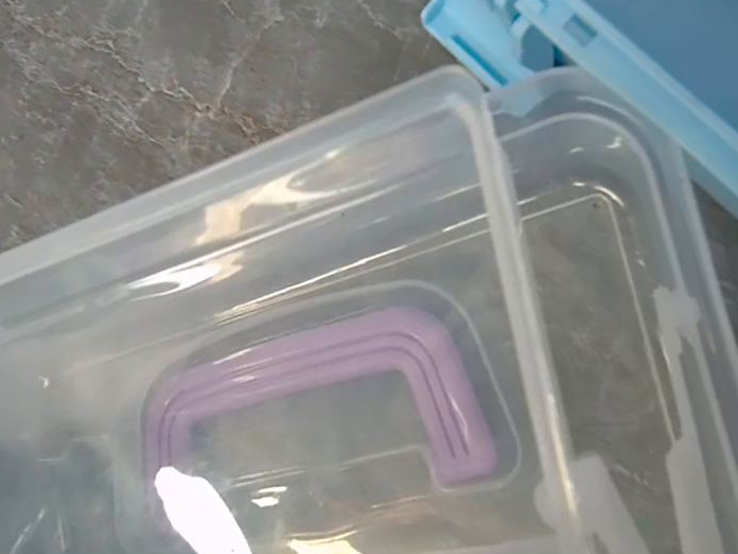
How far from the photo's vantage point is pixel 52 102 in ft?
1.004

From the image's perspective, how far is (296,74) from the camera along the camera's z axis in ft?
0.856

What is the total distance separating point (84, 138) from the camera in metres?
0.298

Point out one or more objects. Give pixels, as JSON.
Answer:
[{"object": "purple handle", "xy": [320, 356]}]

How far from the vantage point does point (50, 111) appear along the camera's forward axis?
30.6cm

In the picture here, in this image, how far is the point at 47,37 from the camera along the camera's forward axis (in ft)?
1.019
